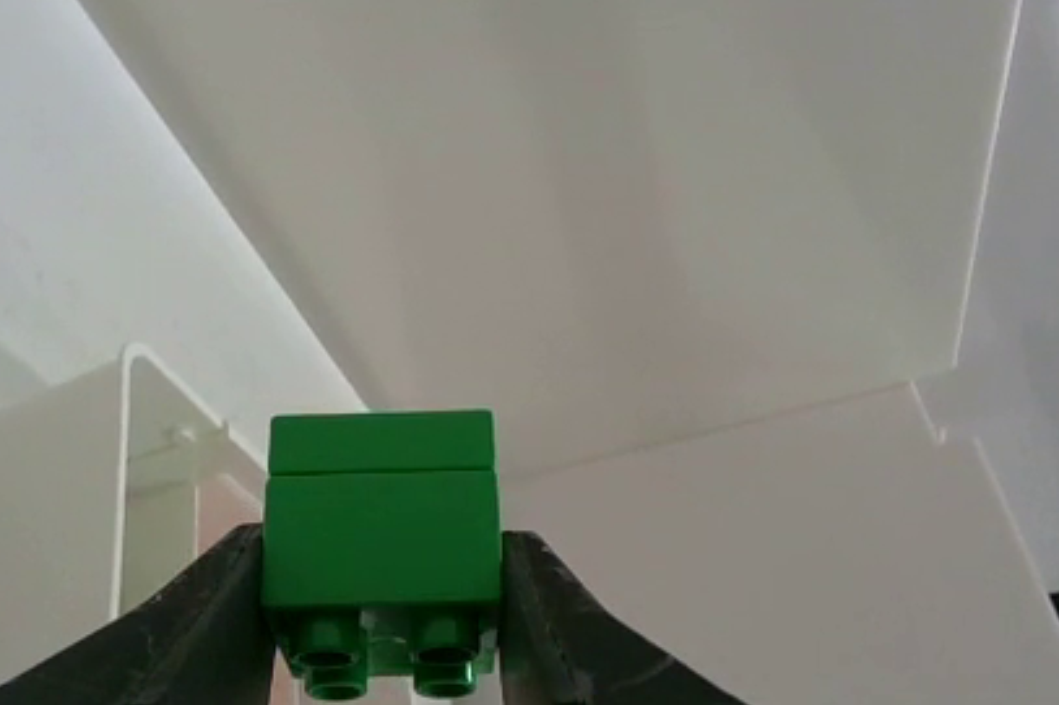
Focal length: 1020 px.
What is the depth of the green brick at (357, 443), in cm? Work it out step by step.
Real span ≈ 3.1 cm
Endpoints: (271, 446), (492, 440)
Apparent span = √((492 - 271)² + (446 - 440)²) = 221 px
Distance = focal length × real span / apparent span = 1020 × 3.1 / 221 = 14.3 cm
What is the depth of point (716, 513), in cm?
102.4
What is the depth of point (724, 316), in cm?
89.9
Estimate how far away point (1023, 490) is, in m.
1.265
